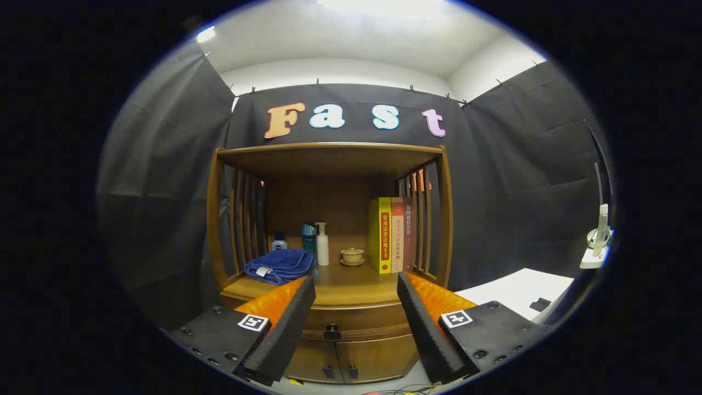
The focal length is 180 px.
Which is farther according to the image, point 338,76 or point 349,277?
point 338,76

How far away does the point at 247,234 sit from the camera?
0.516 m

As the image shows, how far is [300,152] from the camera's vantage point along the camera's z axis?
40.0cm

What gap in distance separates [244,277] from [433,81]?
246.1 cm

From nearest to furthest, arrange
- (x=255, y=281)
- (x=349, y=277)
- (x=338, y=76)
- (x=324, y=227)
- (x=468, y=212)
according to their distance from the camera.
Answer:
(x=255, y=281), (x=349, y=277), (x=324, y=227), (x=468, y=212), (x=338, y=76)

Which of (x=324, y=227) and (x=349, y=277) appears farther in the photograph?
(x=324, y=227)

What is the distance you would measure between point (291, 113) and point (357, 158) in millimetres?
1048

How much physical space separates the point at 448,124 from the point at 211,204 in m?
1.635

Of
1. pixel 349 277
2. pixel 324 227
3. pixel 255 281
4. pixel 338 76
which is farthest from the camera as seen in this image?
pixel 338 76

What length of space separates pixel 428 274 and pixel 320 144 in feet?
1.606

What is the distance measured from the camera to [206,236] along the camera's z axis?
73.7cm

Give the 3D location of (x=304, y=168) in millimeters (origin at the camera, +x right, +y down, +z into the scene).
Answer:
(-164, -132, 545)

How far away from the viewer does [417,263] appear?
537 mm

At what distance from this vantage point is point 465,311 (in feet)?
0.199

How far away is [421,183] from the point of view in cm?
56.5

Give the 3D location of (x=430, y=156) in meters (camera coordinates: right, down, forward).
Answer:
(0.199, -0.148, 0.432)

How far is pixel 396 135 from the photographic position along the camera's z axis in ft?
3.871

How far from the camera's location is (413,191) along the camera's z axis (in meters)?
0.591

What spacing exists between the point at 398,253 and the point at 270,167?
50.9 cm

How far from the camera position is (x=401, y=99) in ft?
4.072

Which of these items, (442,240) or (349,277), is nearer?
(442,240)

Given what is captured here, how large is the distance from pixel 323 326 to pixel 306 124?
1.307m

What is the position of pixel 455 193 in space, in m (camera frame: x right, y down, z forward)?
(0.703, -0.088, 1.129)
